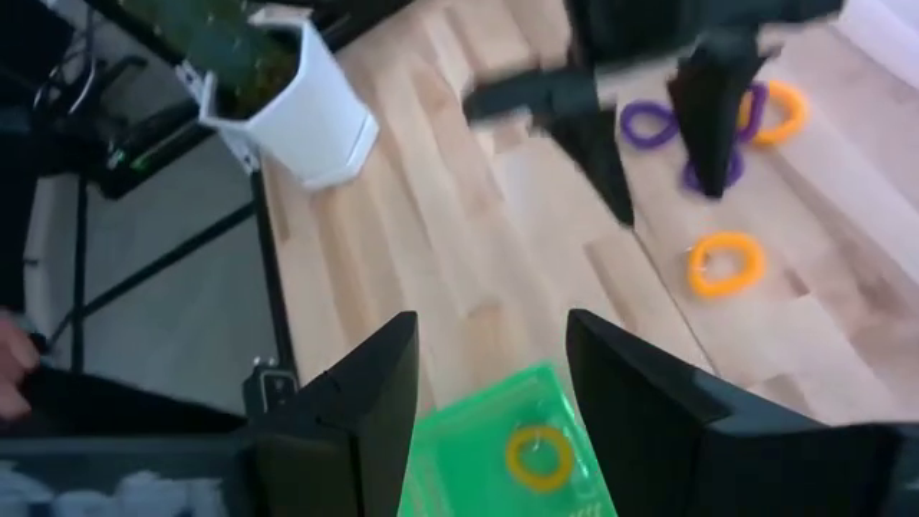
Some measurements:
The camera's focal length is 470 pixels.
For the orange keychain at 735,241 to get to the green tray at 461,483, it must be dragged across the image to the left.
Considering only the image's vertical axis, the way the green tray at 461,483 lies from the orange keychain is down.
